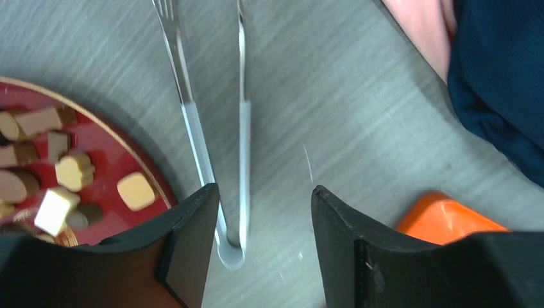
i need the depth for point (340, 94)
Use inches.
Around 7.8 in.
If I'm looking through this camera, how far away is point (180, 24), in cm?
Around 19.8 cm.
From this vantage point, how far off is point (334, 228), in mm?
Around 96 mm.
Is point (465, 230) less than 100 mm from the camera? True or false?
False.
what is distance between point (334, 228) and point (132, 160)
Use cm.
Around 18.6 cm.
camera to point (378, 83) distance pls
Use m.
Around 0.195 m.
